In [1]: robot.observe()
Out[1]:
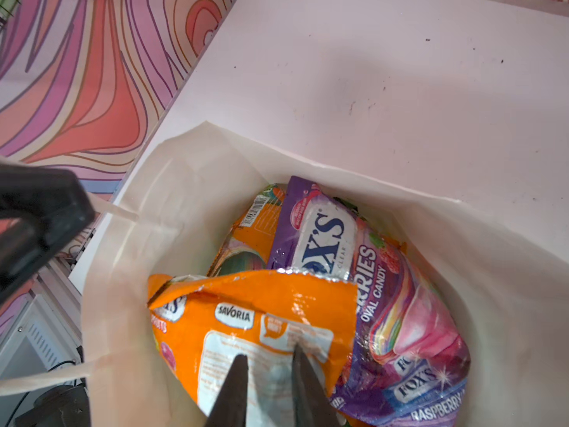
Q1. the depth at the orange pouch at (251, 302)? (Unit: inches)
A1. 4.2

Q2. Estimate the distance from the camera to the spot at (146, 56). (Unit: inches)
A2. 18.6

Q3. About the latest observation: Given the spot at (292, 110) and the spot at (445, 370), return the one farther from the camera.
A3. spot at (292, 110)

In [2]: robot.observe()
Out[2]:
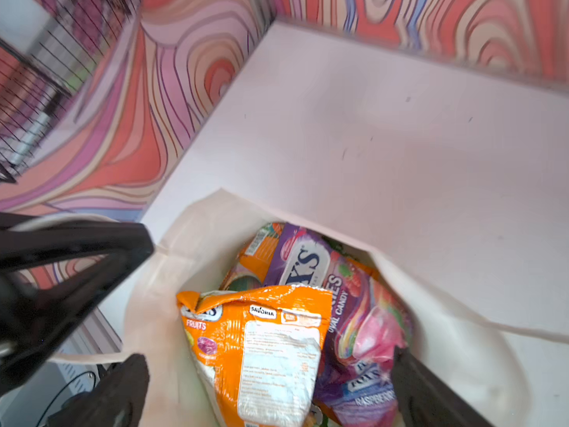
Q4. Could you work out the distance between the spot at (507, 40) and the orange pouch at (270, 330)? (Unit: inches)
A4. 21.1

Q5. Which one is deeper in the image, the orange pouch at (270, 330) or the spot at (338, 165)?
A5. spot at (338, 165)

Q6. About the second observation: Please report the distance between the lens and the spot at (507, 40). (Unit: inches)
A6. 16.9

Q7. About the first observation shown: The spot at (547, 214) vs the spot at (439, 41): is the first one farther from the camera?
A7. no

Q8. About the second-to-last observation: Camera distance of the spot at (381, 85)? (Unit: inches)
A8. 15.7

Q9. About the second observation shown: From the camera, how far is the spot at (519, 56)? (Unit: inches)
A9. 17.1

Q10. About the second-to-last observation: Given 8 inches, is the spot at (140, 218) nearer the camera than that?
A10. yes

